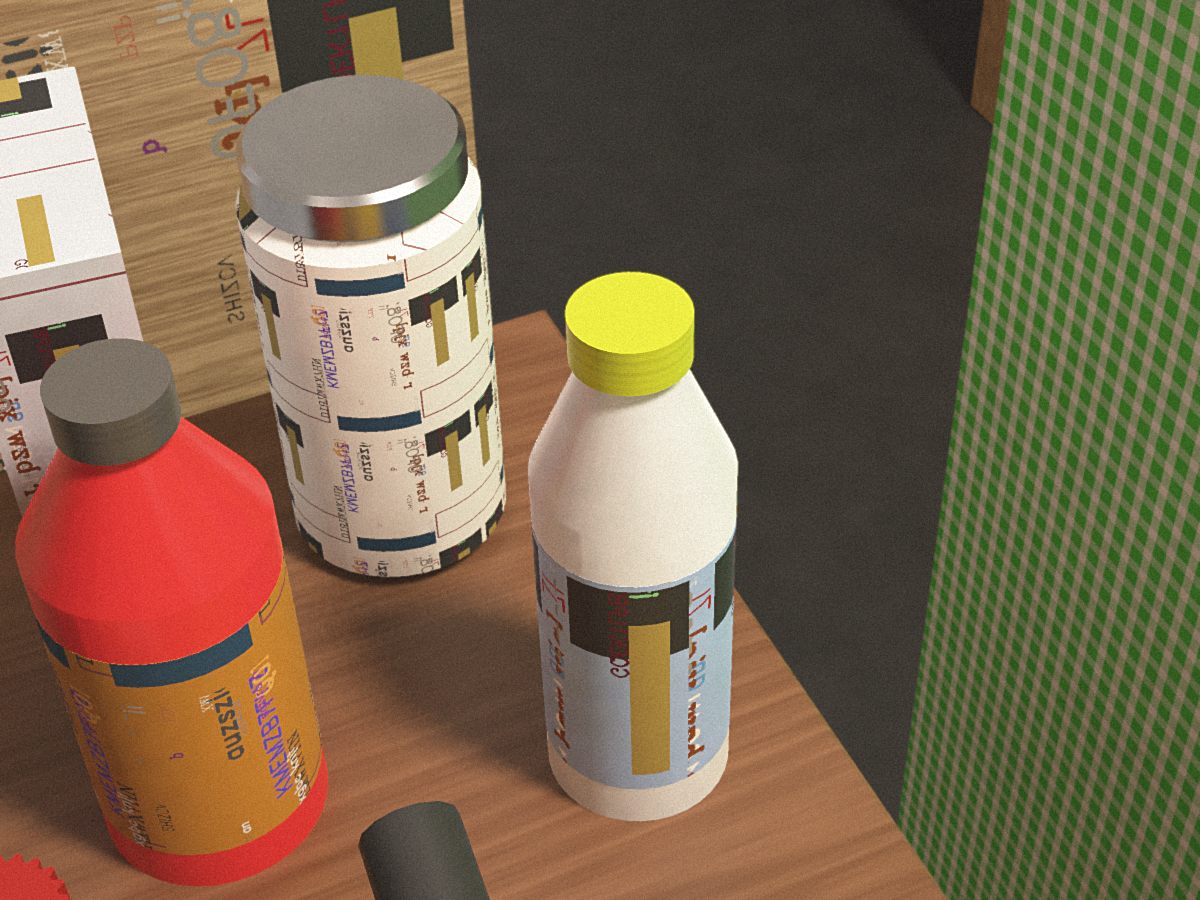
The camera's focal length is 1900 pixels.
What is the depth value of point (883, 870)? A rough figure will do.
approx. 521 millimetres
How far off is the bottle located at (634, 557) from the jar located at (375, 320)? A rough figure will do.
approx. 115 millimetres
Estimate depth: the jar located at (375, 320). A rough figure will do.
approx. 528 millimetres
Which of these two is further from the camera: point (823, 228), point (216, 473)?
point (823, 228)
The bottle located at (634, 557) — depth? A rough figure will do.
approx. 461 millimetres
